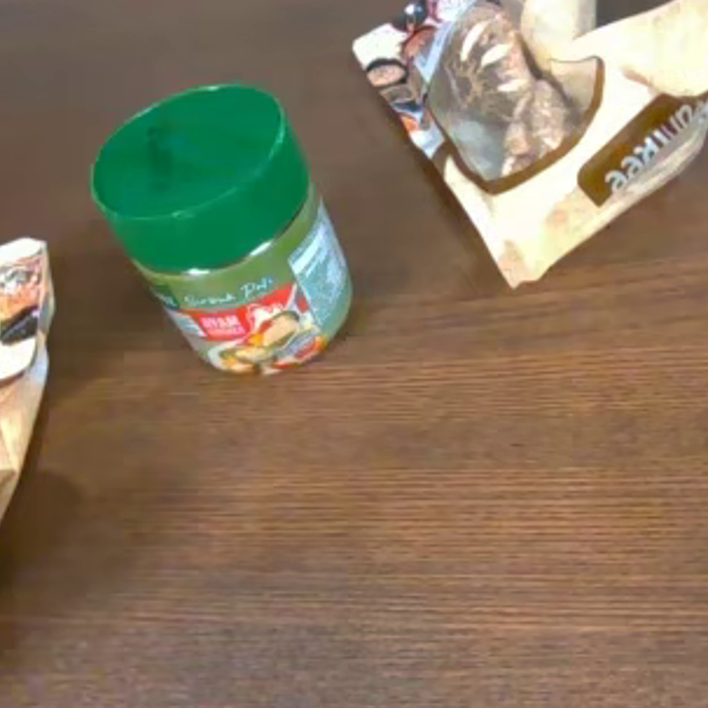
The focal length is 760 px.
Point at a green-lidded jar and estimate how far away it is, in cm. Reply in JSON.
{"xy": [202, 188], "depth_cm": 22.8}
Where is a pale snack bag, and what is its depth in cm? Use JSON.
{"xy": [554, 108], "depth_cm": 29.4}
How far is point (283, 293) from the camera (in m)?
0.254
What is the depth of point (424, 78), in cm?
35.5
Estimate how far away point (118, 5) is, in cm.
51.1
